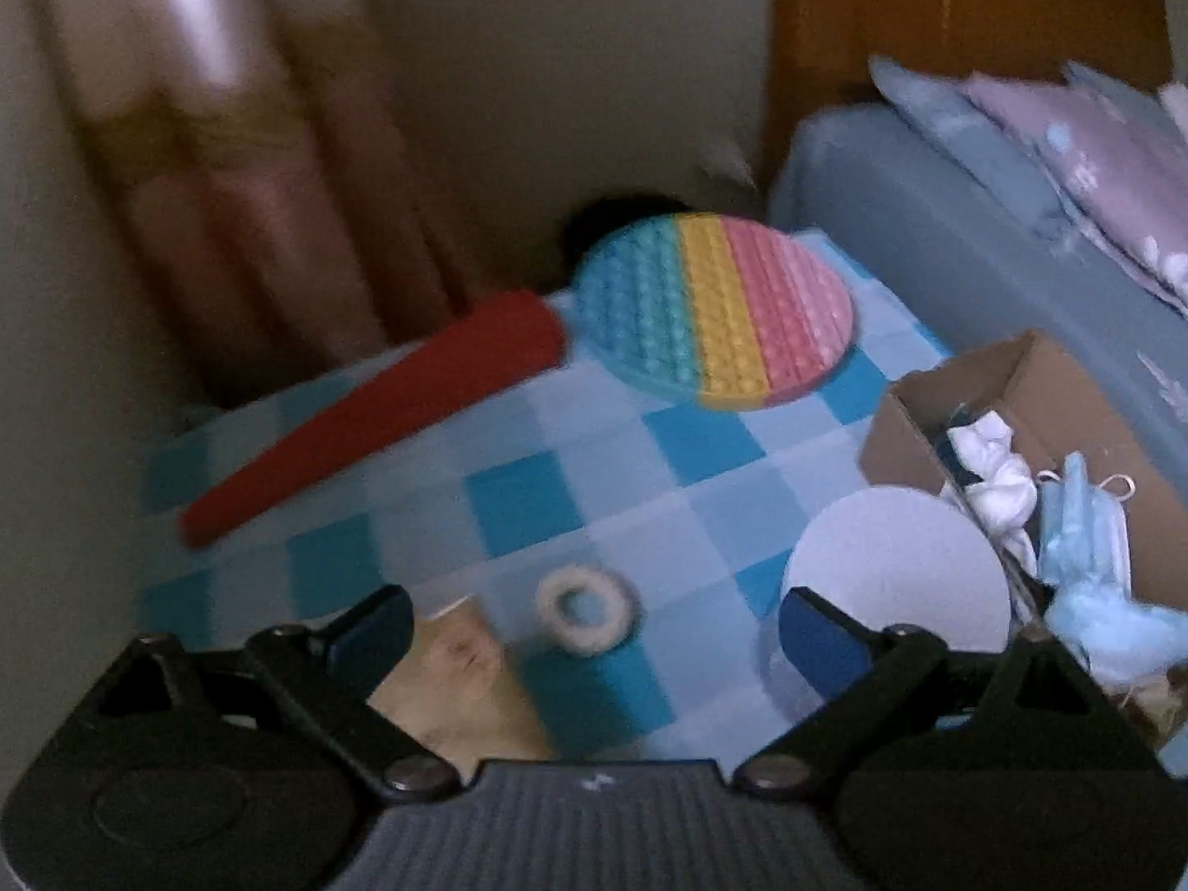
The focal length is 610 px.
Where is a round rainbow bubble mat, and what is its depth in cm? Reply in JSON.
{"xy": [715, 307], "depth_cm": 39.2}
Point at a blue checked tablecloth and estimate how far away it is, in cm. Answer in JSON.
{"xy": [521, 495], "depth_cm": 32.6}
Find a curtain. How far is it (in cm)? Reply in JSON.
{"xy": [219, 143], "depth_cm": 29.6}
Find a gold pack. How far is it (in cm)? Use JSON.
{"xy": [457, 685], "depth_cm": 20.4}
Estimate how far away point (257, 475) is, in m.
0.33
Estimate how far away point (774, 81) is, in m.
0.91
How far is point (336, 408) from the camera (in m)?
0.35
